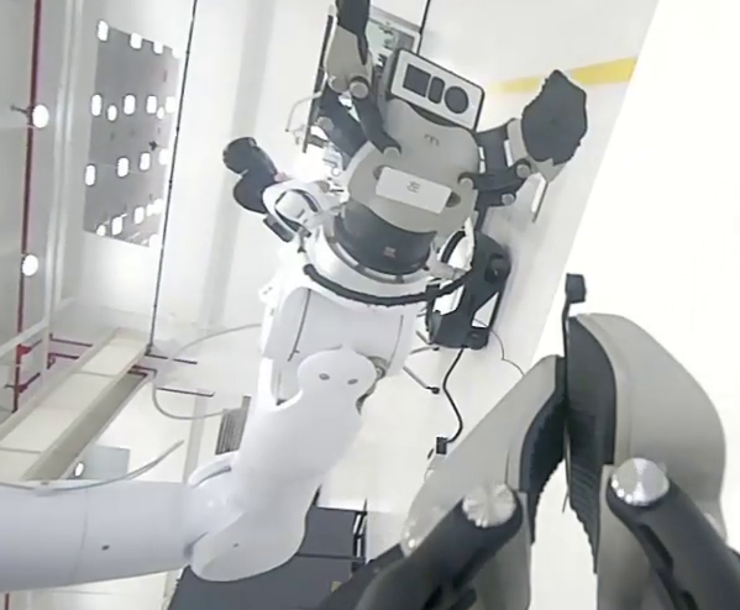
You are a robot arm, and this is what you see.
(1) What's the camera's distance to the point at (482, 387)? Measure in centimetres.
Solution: Estimated at 304.9 cm.
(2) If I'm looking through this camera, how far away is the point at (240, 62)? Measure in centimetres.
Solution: Somewhere near 691.4 cm.
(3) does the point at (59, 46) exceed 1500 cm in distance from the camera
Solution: no
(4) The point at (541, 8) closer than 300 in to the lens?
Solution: yes
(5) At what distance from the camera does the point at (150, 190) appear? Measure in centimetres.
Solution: The depth is 751.9 cm.
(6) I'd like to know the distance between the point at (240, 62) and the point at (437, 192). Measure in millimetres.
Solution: I'd say 7139 mm.
